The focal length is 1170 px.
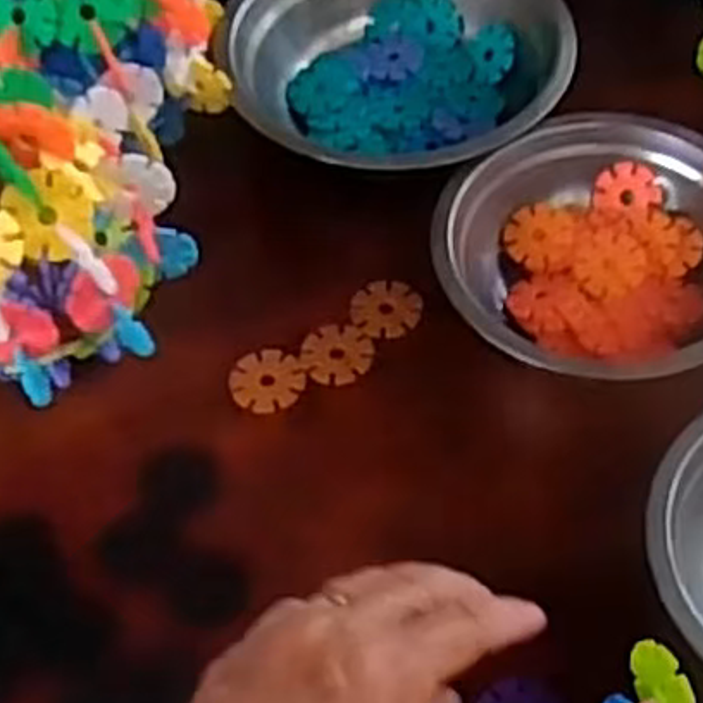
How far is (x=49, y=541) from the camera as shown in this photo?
47.2cm

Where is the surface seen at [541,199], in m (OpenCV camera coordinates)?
(0.088, -0.070, 0.541)

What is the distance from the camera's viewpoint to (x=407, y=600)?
35.9 cm

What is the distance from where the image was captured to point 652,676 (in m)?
0.331

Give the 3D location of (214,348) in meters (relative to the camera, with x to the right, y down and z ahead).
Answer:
(-0.059, 0.000, 0.521)

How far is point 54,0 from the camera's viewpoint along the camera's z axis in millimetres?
509

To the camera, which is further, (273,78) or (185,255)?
(273,78)

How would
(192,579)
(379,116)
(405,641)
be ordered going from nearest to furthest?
(405,641) < (192,579) < (379,116)

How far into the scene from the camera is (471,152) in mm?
535

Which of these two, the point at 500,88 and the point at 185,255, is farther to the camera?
the point at 500,88

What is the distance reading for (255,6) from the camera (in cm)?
58.5

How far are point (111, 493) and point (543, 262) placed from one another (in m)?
0.212

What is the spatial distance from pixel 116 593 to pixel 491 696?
0.494 ft

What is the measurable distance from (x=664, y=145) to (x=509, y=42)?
12.8cm

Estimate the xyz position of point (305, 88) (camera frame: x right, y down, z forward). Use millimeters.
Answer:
(-21, -128, 600)

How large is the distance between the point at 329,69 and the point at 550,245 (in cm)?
15.5

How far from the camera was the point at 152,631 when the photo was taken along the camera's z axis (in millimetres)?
448

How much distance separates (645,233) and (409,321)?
4.43 inches

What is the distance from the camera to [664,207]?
531 millimetres

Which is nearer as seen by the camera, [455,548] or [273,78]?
[455,548]

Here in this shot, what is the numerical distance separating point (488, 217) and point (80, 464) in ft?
0.678

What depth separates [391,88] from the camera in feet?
1.960

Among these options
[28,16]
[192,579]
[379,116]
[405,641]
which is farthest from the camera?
[379,116]
